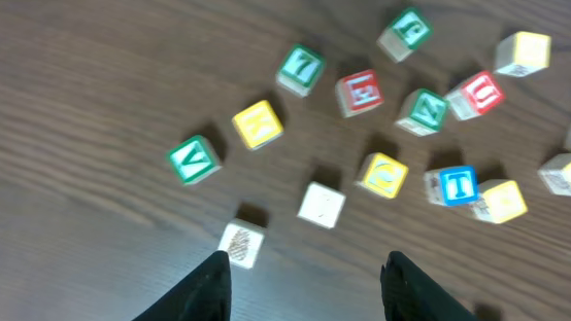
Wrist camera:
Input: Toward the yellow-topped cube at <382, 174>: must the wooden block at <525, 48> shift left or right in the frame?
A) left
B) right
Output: A
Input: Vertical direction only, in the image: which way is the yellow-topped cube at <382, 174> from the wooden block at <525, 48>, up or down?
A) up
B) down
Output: B
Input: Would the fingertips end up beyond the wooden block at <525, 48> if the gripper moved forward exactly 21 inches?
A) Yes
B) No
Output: A
